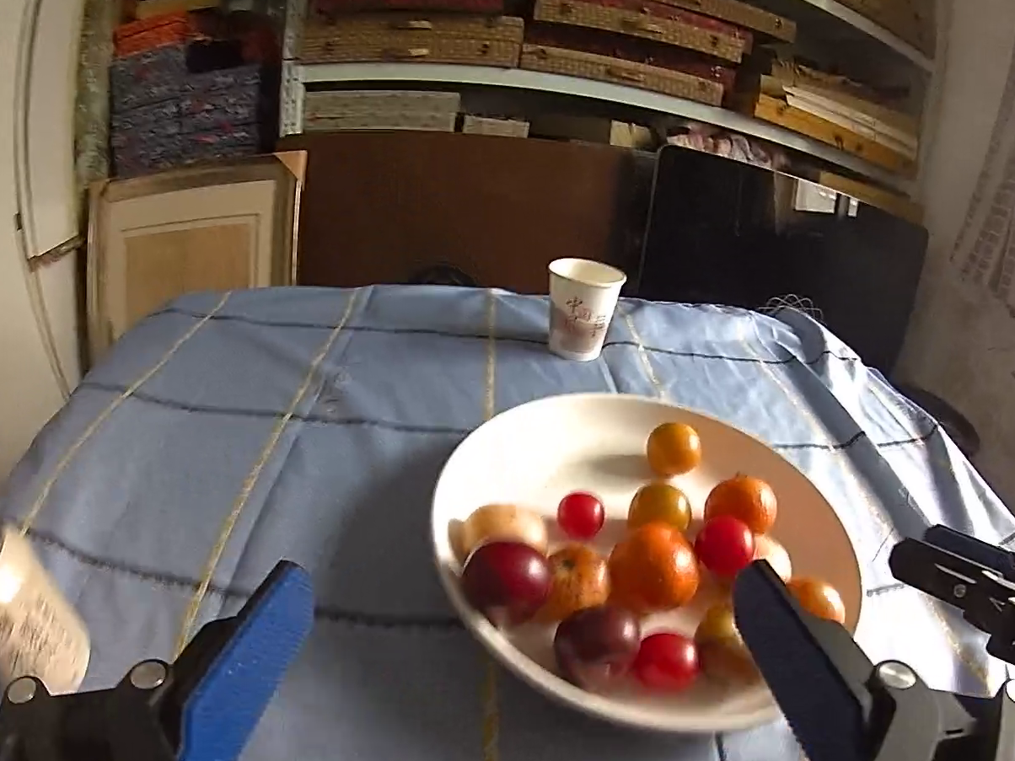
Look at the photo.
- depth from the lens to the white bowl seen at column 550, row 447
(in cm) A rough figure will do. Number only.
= 35
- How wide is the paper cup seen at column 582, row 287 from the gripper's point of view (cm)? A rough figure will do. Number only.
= 6
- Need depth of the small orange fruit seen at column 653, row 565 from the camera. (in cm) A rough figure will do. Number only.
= 23
